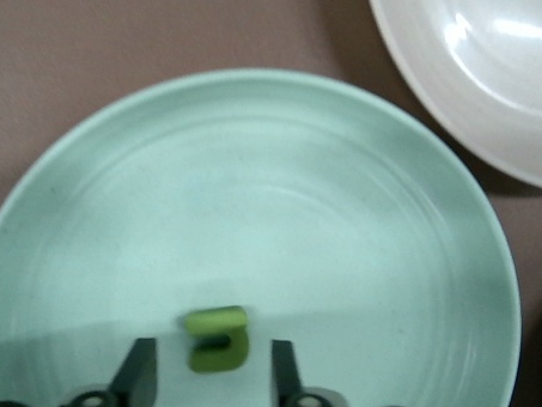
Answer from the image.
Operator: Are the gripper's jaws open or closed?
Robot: Open
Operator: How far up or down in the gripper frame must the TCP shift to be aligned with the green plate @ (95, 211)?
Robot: up by 2.3 inches
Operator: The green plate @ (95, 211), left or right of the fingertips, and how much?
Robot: left by 1.7 inches
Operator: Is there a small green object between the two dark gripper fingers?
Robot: Yes, a small green object sits between them.
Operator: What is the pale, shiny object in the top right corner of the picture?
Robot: A whitish plate or dish
